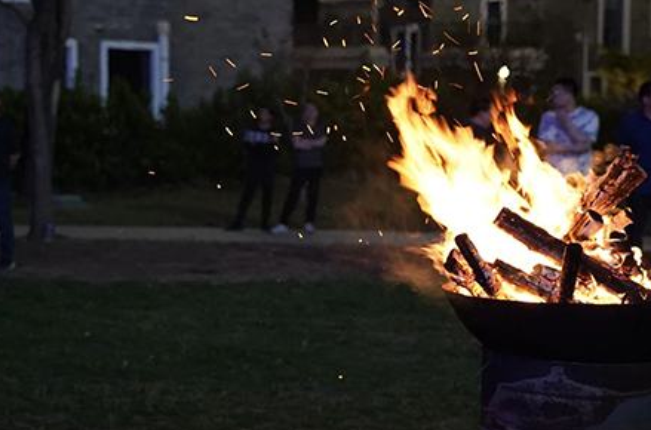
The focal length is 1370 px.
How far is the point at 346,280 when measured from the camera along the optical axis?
12.9 m

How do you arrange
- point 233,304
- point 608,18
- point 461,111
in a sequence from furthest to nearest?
point 608,18
point 461,111
point 233,304

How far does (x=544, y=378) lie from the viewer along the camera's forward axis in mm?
4785

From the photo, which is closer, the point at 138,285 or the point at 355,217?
the point at 138,285

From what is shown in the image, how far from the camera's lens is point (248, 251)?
49.9 ft

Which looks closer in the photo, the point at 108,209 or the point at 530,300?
the point at 530,300

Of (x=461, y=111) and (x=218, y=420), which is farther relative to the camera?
(x=461, y=111)

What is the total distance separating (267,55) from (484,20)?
733cm

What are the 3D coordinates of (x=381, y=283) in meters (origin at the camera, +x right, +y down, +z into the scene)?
(0.52, 0.64, 12.74)

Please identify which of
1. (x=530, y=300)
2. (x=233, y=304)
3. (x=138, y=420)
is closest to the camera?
(x=530, y=300)

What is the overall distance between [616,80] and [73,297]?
20919 millimetres

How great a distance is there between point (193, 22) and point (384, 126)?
499 cm

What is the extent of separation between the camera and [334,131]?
26656 mm

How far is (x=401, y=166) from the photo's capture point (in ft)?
20.3

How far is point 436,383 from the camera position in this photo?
27.9ft

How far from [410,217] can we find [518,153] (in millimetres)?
13600

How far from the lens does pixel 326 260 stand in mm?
14557

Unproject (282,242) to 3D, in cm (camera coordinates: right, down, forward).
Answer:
(-51, 32, 1626)

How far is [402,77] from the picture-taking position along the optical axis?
2636cm

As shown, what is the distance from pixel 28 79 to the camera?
15343 millimetres

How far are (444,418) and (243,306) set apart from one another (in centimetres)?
415

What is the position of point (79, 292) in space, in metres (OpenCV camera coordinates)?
(-2.16, 0.68, 12.09)

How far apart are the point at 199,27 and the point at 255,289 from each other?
675 inches
